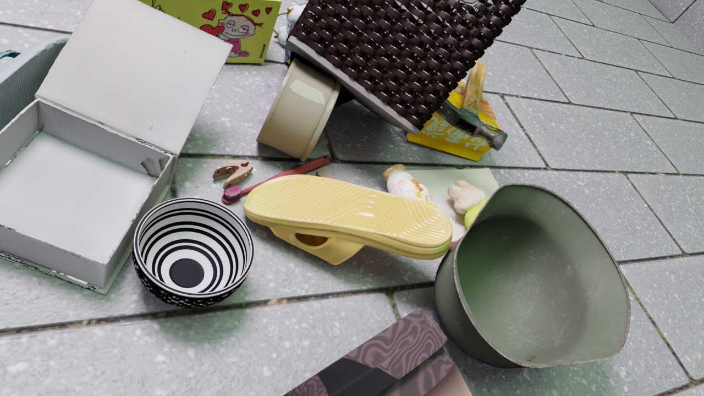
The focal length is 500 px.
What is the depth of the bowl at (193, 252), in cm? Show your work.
Edge pixels: (132, 252), (253, 252)
Real size: about 12.9 cm
Size in pixels = 253 - 132 = 121 px
Depth = focal length * real size / size in pixels = 500 * 12.9 / 121 = 53.3 cm
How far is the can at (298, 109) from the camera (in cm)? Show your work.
Edge pixels: (318, 71), (281, 151)
Real size: about 12.5 cm
Size in pixels = sqrt((318 - 281)^2 + (151 - 71)^2) = 88 px
Depth = focal length * real size / size in pixels = 500 * 12.5 / 88 = 71.0 cm
